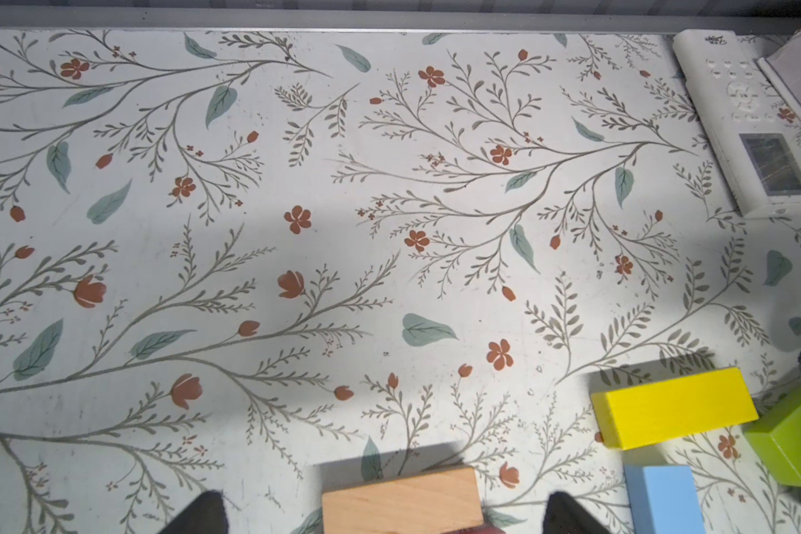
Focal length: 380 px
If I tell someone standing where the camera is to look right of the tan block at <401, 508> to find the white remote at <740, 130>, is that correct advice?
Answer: yes
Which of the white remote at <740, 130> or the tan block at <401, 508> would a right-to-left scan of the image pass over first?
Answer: the white remote
